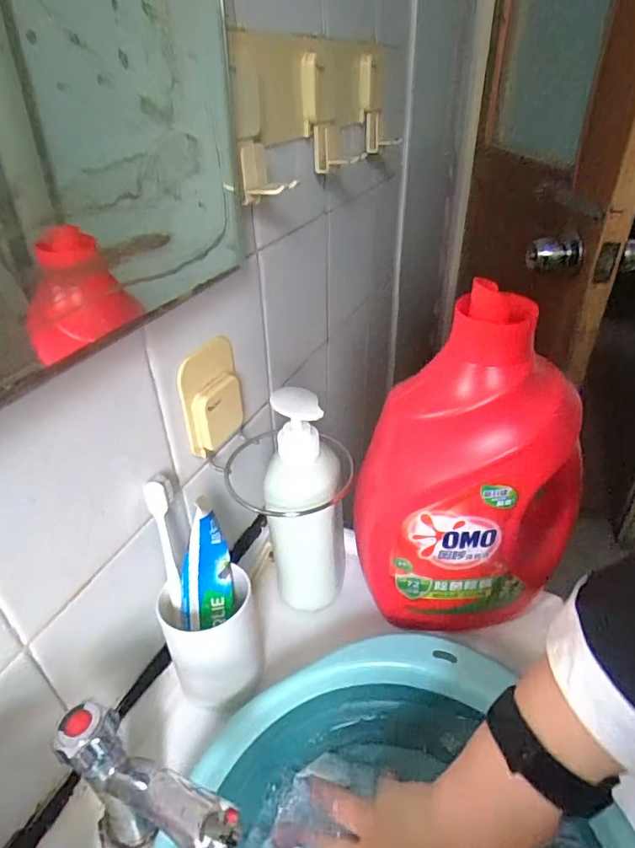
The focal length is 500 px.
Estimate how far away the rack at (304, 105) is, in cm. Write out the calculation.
Opposite edges: (251, 30), (251, 204)
True size: about 16.6 cm
Apparent size = 204 - 30 = 174 px
Distance = focal length * true size / apparent size = 500 * 16.6 / 174 = 47.7 cm
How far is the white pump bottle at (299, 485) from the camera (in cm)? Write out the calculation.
Opposite edges: (297, 387), (306, 611)
True size: about 19.8 cm
Apparent size = sqrt((306 - 297)^2 + (611 - 387)^2) = 224 px
Distance = focal length * true size / apparent size = 500 * 19.8 / 224 = 44.2 cm
